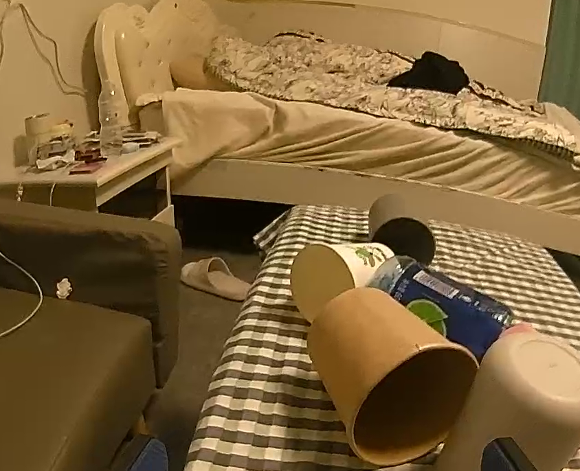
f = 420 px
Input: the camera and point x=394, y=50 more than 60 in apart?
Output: Yes.
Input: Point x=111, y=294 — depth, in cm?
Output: That's 73.5 cm.
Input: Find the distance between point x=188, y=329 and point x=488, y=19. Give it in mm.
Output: ~2660 mm
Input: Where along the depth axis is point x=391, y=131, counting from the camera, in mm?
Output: The depth is 1307 mm.
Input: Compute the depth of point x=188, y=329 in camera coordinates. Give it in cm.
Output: 115.5 cm or so.
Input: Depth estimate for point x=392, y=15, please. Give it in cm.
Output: Somewhere near 248.8 cm.
